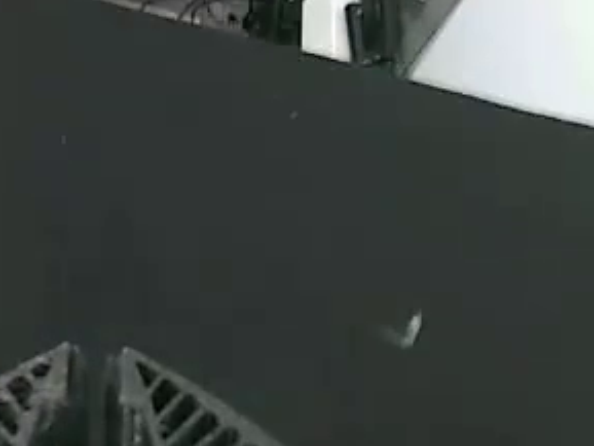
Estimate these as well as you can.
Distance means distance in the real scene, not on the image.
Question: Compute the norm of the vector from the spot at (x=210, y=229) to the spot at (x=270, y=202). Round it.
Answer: 0.04 metres.

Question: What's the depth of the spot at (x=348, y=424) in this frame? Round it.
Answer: 0.42 metres.

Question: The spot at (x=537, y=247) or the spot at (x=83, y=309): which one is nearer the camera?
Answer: The spot at (x=83, y=309).

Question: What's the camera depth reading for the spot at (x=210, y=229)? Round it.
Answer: 0.45 metres.

